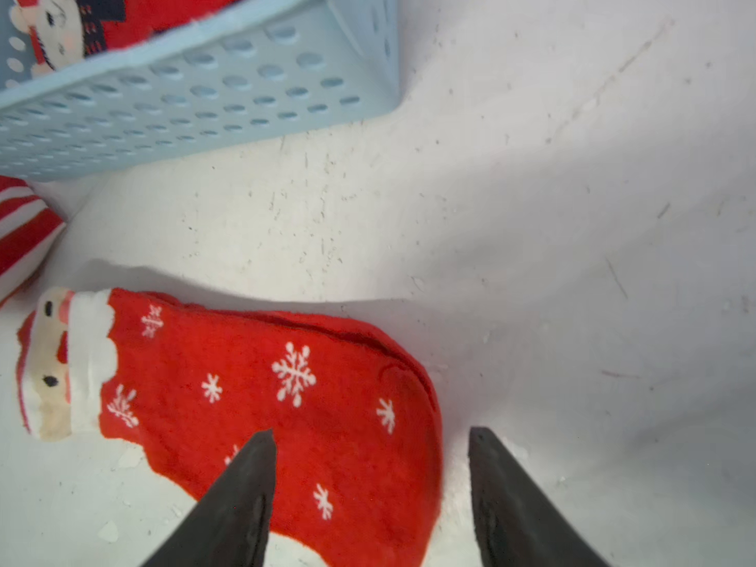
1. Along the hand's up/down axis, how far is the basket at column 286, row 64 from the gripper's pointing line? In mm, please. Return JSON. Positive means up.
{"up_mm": 88}
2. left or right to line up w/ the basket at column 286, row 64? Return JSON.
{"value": "left"}
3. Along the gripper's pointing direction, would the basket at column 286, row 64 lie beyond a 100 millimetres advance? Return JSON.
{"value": false}
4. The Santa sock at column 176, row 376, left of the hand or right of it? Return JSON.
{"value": "left"}
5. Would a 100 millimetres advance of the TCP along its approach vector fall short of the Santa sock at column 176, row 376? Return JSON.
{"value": false}
